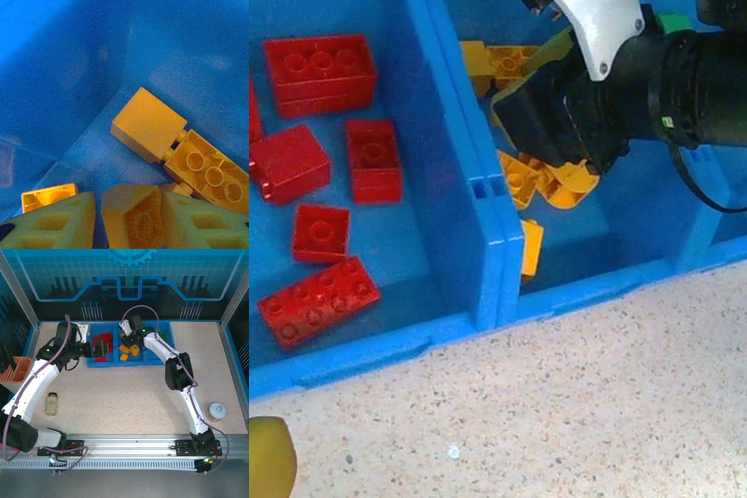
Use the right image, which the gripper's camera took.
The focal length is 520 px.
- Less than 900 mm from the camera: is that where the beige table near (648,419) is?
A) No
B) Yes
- B) Yes
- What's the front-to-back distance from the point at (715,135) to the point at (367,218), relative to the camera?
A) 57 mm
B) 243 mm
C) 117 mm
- C) 117 mm
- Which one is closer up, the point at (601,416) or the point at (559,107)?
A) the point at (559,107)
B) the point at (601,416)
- A) the point at (559,107)
